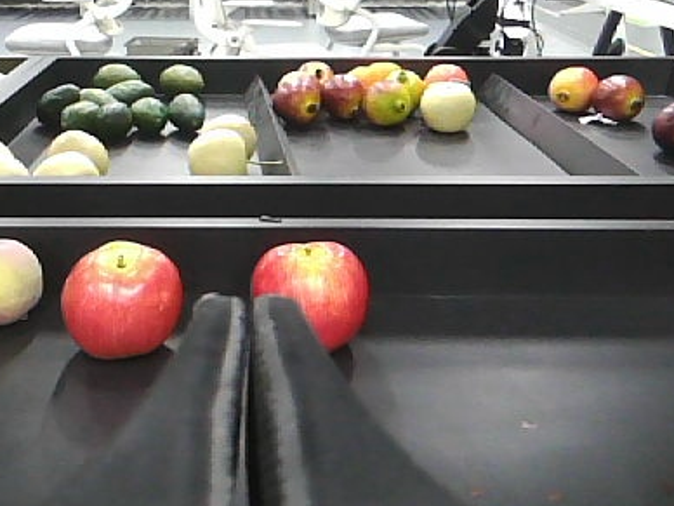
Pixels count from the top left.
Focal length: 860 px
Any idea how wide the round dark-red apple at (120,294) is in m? 0.097 m
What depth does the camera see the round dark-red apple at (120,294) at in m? 0.672 m
